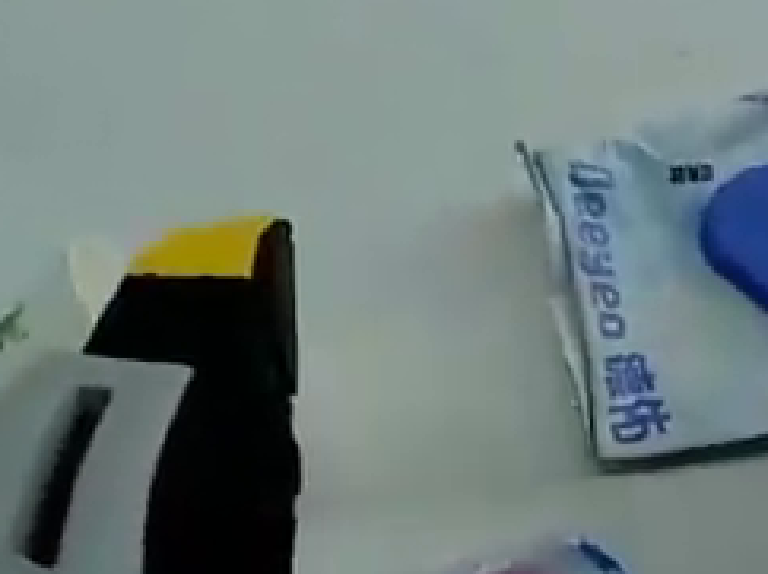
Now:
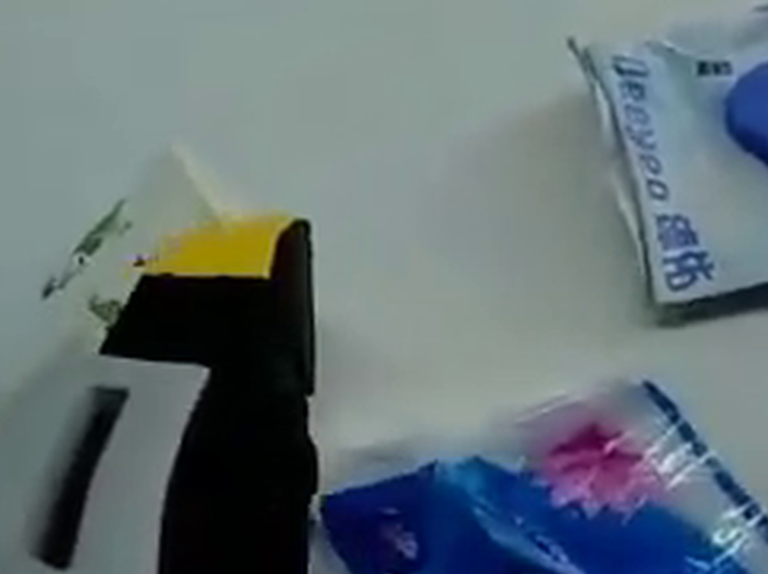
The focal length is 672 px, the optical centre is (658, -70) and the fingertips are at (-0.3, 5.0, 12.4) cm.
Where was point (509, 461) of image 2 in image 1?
out of view
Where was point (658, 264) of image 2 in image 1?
[604, 415]
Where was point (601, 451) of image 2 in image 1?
out of view
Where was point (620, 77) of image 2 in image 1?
[576, 188]
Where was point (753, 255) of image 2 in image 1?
[718, 404]
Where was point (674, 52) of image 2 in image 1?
[645, 154]
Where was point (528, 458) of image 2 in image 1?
out of view
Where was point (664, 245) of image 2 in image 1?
[614, 392]
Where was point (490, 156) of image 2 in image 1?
[437, 257]
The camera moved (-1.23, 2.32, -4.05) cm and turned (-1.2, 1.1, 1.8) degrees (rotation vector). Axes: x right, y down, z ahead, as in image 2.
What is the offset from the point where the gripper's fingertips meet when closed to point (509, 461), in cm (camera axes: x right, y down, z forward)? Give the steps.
Match in image 1: out of view, so can't triangulate
Estimated depth ≈ 13.3 cm
Right of the camera ≈ -4.0 cm
Down from the camera ≈ 14.1 cm
From the fingertips = (right, down, depth) − fingertips = (-4.0, 14.1, 13.3) − (-0.3, 5.0, 12.4) = (-3.7, 9.1, 0.9) cm
Between the fingers? no
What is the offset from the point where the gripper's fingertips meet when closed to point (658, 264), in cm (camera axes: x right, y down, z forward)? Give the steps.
Match in image 1: (604, 415)
Lens distortion: too large to triangulate
Estimated depth ≈ 18.3 cm
Right of the camera ≈ 0.0 cm
Down from the camera ≈ 10.0 cm
From the fingertips = (right, down, depth) − fingertips = (0.0, 10.0, 18.3) − (-0.3, 5.0, 12.4) = (0.3, 5.0, 5.9) cm
Between the fingers? no
